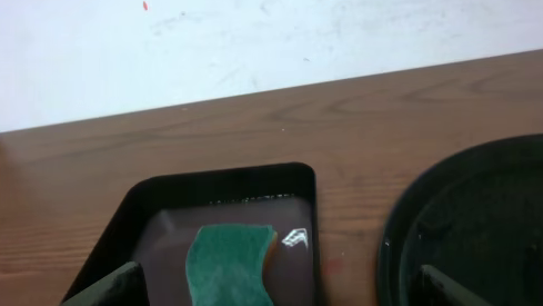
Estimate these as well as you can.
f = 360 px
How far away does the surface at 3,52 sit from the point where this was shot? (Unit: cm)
58.1 cm
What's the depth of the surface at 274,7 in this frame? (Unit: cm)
53.2 cm
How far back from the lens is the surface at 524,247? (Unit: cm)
26.9 cm
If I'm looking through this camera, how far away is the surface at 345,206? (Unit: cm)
34.8 cm
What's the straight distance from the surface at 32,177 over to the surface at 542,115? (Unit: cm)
66.7 cm
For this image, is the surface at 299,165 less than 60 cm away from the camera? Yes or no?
yes
